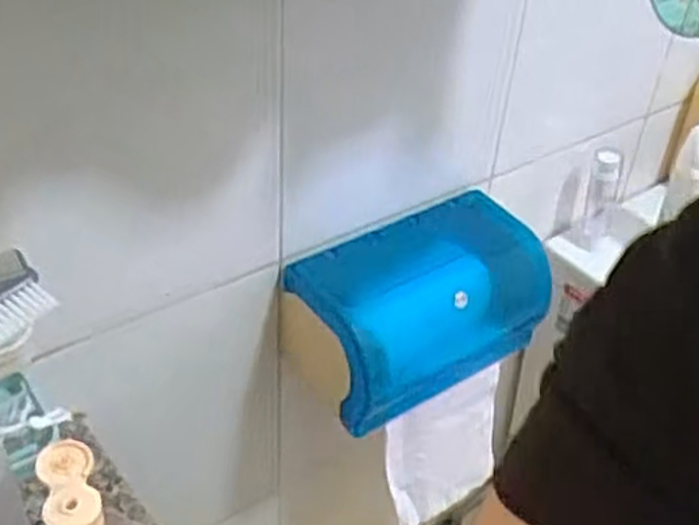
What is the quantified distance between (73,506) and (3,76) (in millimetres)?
275

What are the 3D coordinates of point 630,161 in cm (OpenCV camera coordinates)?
(34.4, -12.3, 107.6)

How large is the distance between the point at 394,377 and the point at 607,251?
1.239ft

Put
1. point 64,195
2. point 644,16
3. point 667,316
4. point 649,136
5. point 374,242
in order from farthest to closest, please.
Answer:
point 649,136 > point 644,16 > point 374,242 > point 64,195 > point 667,316

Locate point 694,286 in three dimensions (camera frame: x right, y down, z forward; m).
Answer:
(0.118, 0.008, 0.297)

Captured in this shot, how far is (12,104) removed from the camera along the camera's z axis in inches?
23.55

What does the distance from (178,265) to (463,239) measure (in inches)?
10.27

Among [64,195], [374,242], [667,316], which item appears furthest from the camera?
[374,242]

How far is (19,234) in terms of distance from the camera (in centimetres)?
68.8

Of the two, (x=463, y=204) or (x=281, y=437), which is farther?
(x=281, y=437)

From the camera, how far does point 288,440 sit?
0.969m

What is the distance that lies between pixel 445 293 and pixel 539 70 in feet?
0.978

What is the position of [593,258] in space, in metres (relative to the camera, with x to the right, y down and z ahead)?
(0.281, -0.005, 1.013)

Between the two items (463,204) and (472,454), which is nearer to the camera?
(463,204)

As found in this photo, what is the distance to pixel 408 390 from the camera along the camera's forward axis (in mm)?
800

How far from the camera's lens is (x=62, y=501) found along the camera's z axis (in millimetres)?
473

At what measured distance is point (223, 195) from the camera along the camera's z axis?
732 mm

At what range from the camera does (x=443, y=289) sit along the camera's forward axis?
0.808 meters

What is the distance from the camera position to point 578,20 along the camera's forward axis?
2.863 feet

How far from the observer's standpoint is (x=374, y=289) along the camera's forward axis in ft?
2.557

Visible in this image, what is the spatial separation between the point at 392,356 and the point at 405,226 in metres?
0.130

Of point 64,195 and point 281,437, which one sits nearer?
point 64,195

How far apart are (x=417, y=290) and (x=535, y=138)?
0.378 metres
